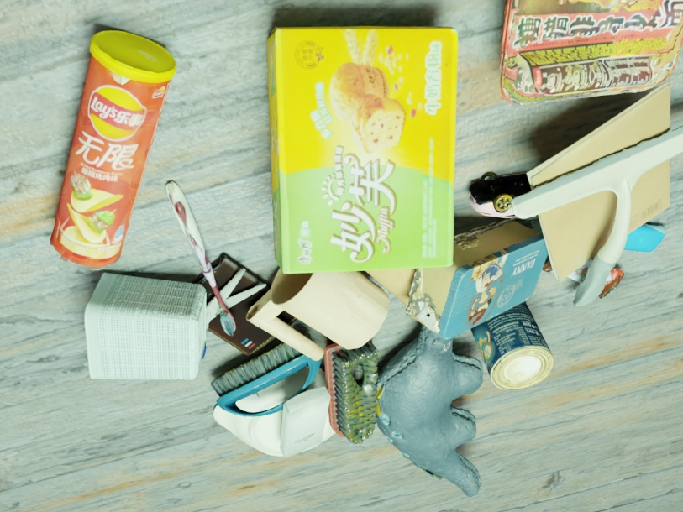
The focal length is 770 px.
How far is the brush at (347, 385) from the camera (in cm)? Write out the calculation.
Opposite edges: (353, 349), (353, 443)
True size parallel to the image plane ~ 11.6 cm
Size in the image = 443 - 349 = 94 px
Distance = focal length * true size / size in the image = 770 * 11.6 / 94 = 95.0 cm
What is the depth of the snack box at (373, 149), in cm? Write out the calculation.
Opposite edges: (364, 26), (364, 270)
True size parallel to the image plane ~ 21.8 cm
Size in the image = 270 - 26 = 244 px
Distance = focal length * true size / size in the image = 770 * 21.8 / 244 = 68.8 cm
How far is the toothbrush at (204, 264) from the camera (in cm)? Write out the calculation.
Opposite edges: (170, 180), (233, 334)
True size parallel to the image plane ~ 17.5 cm
Size in the image = sqrt((233 - 170)**2 + (334 - 180)**2) = 166 px
Distance = focal length * true size / size in the image = 770 * 17.5 / 166 = 81.2 cm
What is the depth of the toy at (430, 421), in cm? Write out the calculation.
Opposite edges: (423, 327), (472, 496)
True size parallel to the image plane ~ 22.3 cm
Size in the image = sqrt((472 - 423)**2 + (496 - 327)**2) = 176 px
Distance = focal length * true size / size in the image = 770 * 22.3 / 176 = 97.6 cm
